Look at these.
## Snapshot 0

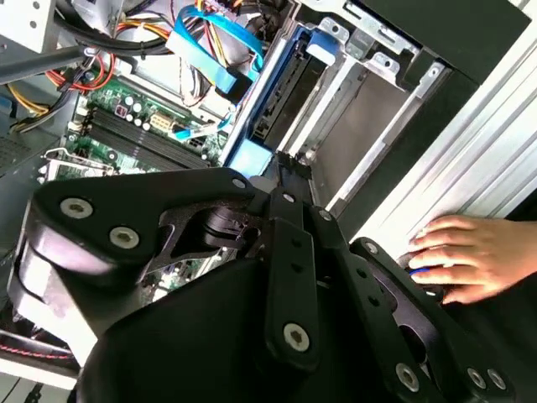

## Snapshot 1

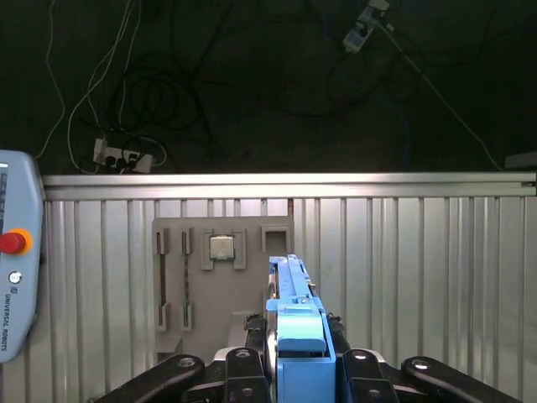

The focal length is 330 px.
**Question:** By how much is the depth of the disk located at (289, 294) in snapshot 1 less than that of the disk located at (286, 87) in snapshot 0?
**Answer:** 4.6 centimetres.

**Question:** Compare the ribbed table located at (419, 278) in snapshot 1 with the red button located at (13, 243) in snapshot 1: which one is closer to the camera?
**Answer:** The red button.

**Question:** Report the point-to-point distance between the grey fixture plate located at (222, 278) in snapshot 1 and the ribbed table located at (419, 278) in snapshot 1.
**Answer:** Approx. 29.9 centimetres.

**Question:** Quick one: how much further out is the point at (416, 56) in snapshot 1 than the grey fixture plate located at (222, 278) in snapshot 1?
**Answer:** Approx. 84.1 centimetres.

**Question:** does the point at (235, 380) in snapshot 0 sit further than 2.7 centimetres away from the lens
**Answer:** Yes.

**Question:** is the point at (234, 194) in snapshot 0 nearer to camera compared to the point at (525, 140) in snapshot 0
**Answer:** Yes.

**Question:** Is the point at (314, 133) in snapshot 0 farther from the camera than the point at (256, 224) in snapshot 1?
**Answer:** No.

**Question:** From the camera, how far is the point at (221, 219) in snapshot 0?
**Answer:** Approx. 10.9 centimetres.

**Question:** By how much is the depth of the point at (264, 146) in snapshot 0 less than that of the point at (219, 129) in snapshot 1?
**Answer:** 110.1 centimetres.

